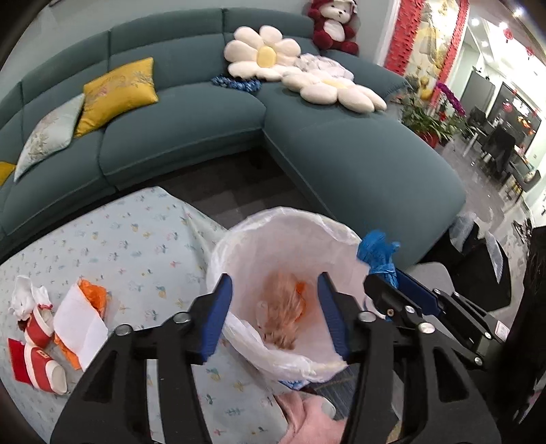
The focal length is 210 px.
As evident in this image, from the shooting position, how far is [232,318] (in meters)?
0.22

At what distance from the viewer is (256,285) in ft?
1.44

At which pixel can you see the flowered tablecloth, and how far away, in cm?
(137, 246), 29.8 cm

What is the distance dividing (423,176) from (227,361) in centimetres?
76.5

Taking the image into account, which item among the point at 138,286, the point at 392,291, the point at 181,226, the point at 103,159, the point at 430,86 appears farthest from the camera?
the point at 430,86

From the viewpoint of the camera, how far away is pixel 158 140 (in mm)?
627

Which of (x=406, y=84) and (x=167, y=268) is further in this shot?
(x=406, y=84)

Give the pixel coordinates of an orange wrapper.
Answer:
(94,295)

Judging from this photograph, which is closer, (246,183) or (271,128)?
(271,128)

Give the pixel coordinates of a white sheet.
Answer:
(82, 321)

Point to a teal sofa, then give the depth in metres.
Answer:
(358, 164), 0.559 metres

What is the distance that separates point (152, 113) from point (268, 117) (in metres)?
0.47

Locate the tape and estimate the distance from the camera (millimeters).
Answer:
[377, 251], 151 millimeters

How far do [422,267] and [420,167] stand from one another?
354 mm

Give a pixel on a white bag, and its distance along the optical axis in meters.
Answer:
(218, 252), 0.271 meters

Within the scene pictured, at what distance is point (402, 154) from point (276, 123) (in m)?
0.49

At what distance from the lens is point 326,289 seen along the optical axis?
0.10m

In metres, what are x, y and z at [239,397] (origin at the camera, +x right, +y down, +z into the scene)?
(-0.042, 0.216, 0.191)

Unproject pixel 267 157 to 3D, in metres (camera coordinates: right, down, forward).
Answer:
(-0.036, -0.362, 1.137)

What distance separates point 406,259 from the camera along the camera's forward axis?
18.31 inches

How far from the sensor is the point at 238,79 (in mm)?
921

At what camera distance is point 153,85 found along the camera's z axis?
2.276 ft

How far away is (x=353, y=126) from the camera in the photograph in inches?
26.36
